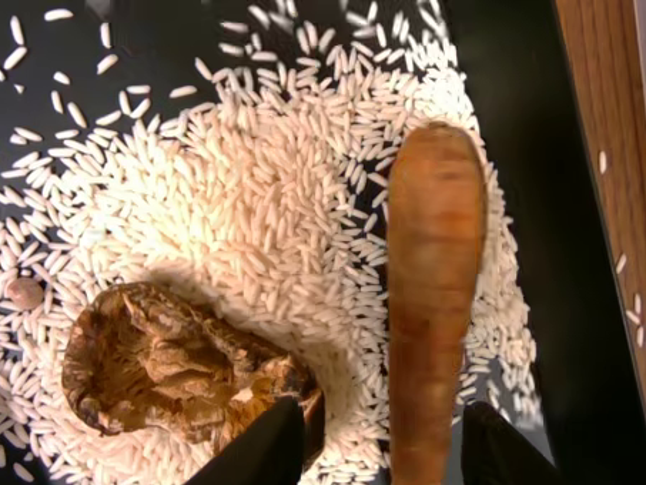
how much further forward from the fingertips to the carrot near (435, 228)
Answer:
3.7 cm.
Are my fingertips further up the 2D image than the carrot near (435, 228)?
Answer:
No.
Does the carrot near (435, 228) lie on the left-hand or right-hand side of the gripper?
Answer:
Right.
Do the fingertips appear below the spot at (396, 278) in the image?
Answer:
Yes.
